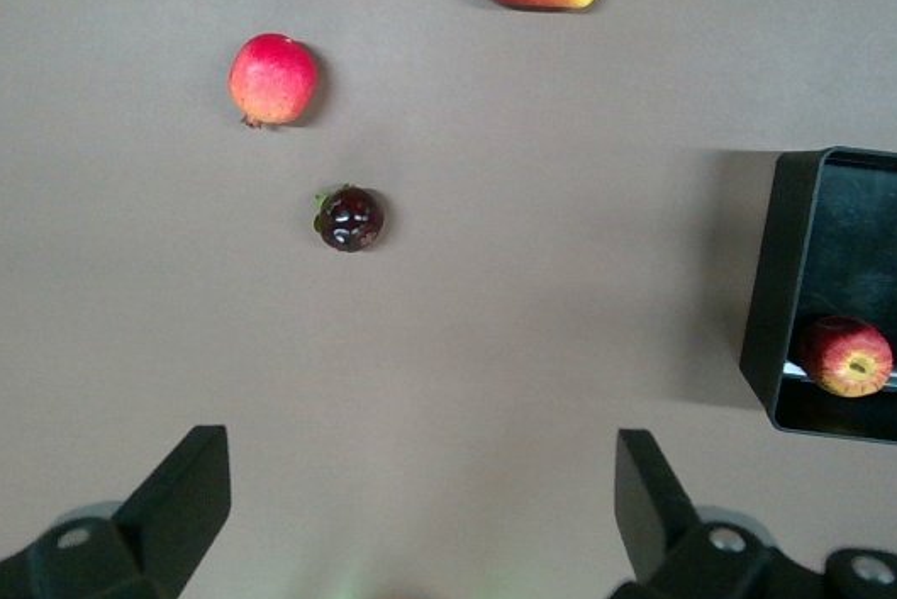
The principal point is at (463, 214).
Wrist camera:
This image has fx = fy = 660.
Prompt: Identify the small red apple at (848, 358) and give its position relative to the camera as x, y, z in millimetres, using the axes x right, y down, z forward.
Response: (340, 128, 576)

